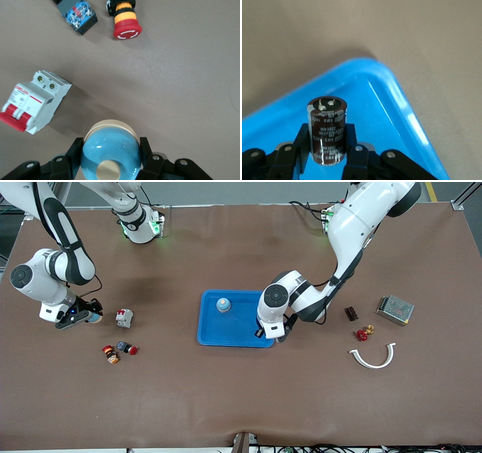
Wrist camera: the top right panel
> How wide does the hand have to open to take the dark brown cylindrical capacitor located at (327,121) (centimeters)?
Close to 2.7 cm.
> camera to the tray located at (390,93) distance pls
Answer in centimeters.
The depth is 17.6 cm.
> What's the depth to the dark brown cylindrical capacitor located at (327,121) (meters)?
It's about 0.126 m away.
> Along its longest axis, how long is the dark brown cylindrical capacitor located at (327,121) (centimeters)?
5.2 cm.
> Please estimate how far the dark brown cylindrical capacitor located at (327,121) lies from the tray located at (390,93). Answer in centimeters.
Around 7.7 cm, point to point.
